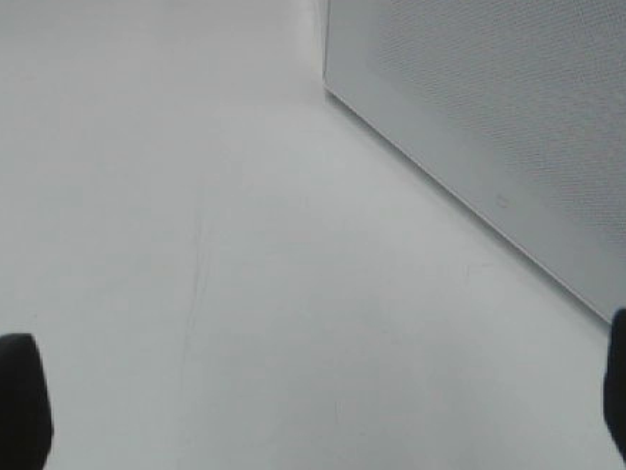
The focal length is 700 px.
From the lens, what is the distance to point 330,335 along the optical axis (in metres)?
0.413

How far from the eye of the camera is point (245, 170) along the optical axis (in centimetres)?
49.3

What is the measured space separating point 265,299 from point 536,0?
0.225 m

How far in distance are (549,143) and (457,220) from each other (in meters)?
0.102

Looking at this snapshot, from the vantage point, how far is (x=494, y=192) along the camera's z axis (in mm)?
438

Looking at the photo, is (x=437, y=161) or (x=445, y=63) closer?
(x=445, y=63)

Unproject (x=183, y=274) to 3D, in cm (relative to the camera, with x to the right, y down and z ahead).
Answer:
(-8.0, 2.4, 43.6)

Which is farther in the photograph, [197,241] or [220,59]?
[220,59]

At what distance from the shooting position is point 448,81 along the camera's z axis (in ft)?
1.383

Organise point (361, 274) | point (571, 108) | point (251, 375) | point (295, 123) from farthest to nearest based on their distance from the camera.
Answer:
point (295, 123), point (361, 274), point (251, 375), point (571, 108)

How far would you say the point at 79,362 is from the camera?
39.9 centimetres

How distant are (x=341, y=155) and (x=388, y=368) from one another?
170 millimetres

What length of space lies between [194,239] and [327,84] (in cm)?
16.6

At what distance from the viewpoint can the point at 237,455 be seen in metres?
0.368

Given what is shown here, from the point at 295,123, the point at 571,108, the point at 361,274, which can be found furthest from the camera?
the point at 295,123

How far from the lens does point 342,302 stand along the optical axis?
0.427 meters

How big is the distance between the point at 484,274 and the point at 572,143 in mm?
108

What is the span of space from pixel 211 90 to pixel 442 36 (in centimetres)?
20.7

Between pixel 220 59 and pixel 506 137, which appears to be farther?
pixel 220 59

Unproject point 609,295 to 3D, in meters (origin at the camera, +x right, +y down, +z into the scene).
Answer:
(0.169, 0.034, 0.401)

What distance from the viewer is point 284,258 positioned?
0.446 meters

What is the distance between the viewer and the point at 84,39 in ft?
1.901

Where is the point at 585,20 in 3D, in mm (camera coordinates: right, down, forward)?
(129, -101, 327)
